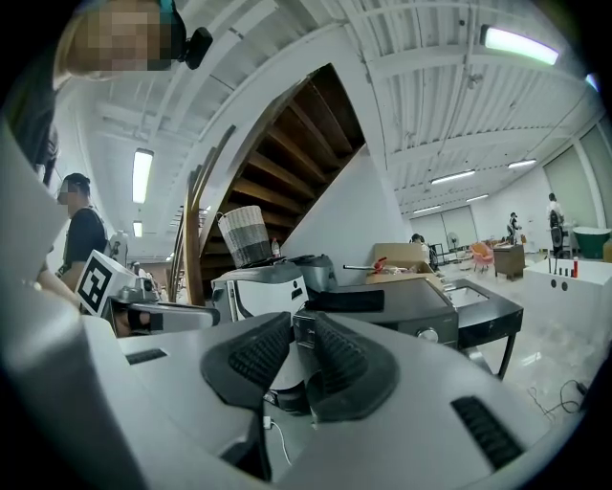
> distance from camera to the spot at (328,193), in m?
2.02 m
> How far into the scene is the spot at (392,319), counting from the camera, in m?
0.37 m
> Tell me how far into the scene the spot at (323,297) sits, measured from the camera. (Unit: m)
0.73 m
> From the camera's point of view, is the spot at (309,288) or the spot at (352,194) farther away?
The spot at (352,194)
